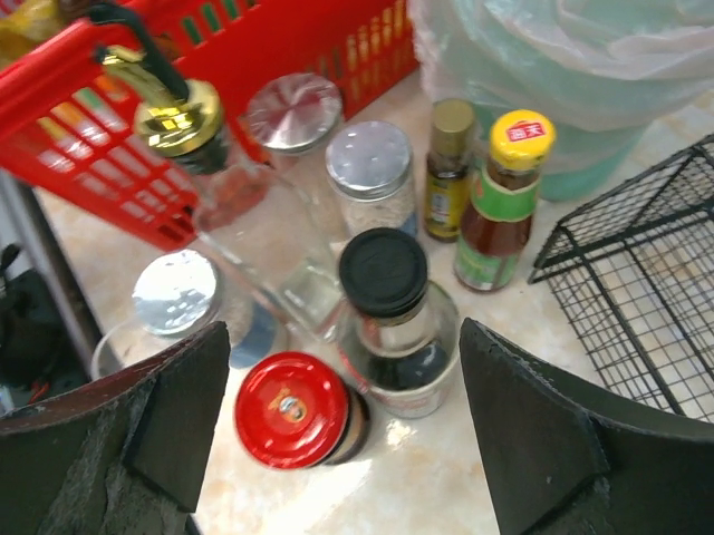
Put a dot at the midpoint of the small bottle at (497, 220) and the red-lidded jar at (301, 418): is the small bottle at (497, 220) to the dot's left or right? right
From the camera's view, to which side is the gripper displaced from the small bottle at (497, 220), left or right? left
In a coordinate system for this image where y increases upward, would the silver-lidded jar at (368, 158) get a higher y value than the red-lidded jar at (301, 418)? yes
